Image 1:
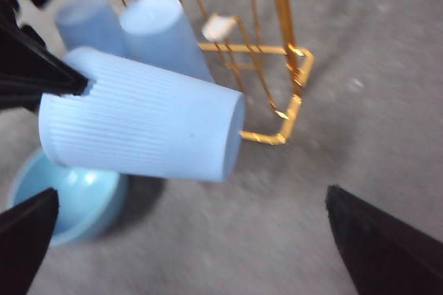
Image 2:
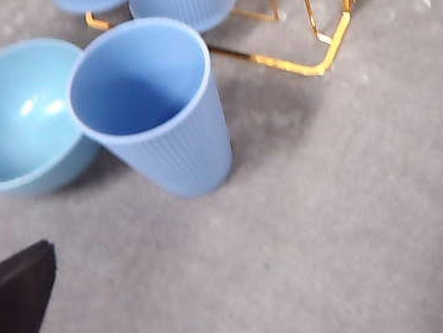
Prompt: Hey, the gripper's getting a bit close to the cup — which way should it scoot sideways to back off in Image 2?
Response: right

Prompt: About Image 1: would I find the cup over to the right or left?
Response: left

